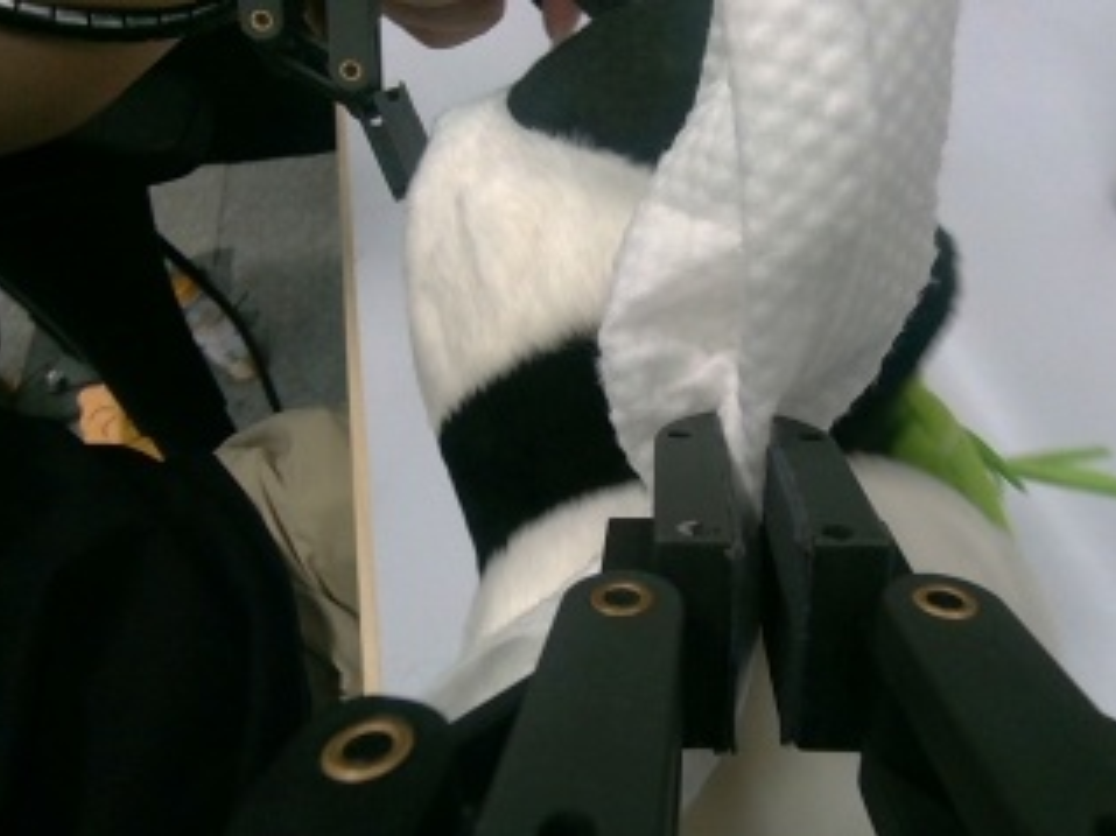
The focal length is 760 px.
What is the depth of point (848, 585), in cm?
7.5
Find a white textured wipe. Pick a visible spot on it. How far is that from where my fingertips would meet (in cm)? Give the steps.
Where the fingertips would meet: pixel (721, 464), depth ≈ 11.2 cm
White textured wipe: pixel (778, 253), depth ≈ 8.9 cm
Ahead = object depth - fingertip depth = 8.9 - 11.2 = -2.3 cm
Right of the fingertips ≈ 0.5 cm
Down from the fingertips ≈ -2.6 cm
Straight-line distance = √(ahead² + right² + down²) = √((-2.3)² + 0.5² + (-2.6)²) = 3.5 cm
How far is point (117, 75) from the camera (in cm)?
33.3
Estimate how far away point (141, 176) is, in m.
0.39
